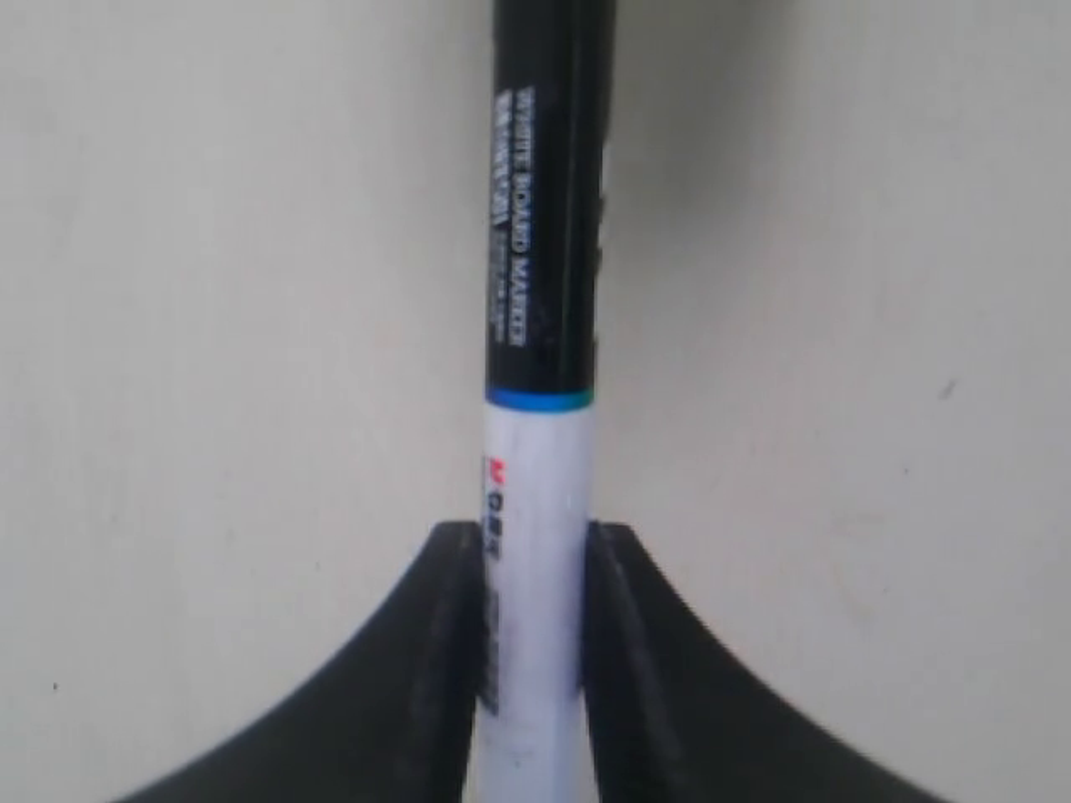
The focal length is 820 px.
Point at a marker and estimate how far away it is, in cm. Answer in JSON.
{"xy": [553, 42], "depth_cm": 8.9}
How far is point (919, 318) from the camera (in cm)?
14.6
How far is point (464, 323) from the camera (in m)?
0.16
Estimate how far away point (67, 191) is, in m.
0.17
